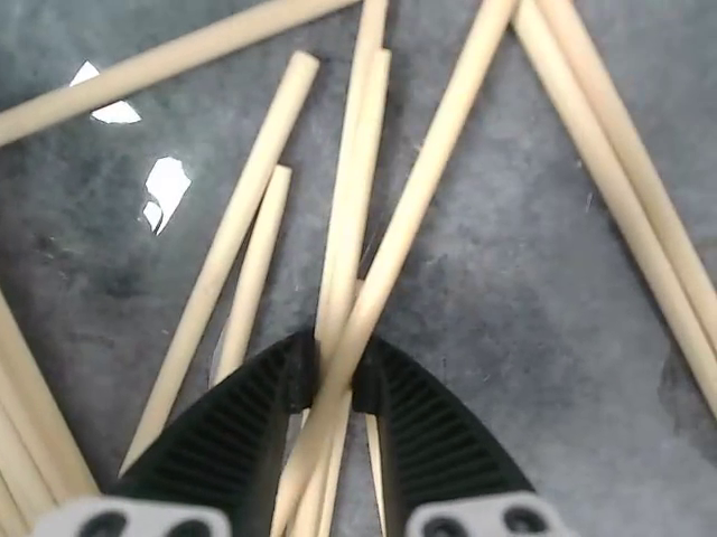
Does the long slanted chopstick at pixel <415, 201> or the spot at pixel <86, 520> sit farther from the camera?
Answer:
the long slanted chopstick at pixel <415, 201>
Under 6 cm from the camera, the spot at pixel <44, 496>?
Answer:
nope
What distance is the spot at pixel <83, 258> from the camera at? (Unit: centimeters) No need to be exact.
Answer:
about 11 cm
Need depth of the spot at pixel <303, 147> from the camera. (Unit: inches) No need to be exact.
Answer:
about 4 in
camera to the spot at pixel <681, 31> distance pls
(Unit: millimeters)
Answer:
about 99 mm
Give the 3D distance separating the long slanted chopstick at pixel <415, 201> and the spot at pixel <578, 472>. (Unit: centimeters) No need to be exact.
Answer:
about 9 cm
